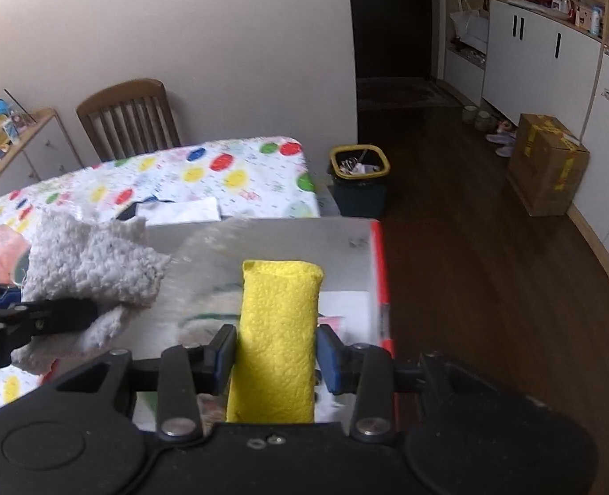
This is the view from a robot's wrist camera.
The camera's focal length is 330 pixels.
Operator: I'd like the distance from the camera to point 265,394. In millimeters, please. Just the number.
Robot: 124
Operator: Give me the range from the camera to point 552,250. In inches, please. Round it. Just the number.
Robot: 51
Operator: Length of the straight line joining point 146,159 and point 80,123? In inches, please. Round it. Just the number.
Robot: 34
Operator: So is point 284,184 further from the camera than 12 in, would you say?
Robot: Yes.
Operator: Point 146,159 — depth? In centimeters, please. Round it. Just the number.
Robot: 63
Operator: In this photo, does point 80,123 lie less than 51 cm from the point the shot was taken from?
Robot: No.
